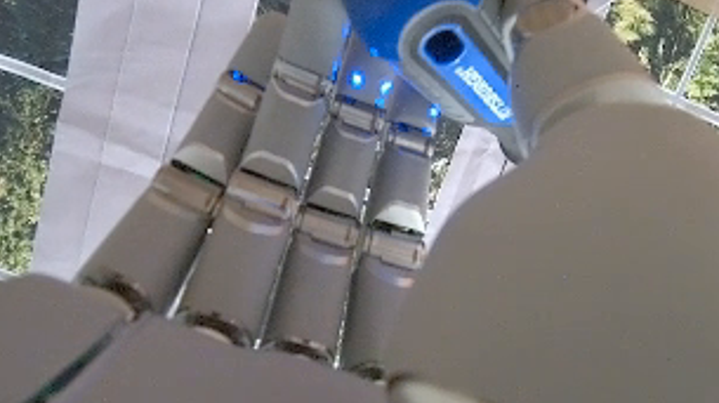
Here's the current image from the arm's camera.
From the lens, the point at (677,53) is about 21.9 inches away.
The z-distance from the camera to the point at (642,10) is 21.3 inches.
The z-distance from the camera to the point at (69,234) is 21.9 inches.
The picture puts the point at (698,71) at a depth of 22.2 inches.
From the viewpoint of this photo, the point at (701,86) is 22.3 inches away.
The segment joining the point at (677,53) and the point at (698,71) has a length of 1.3 inches.
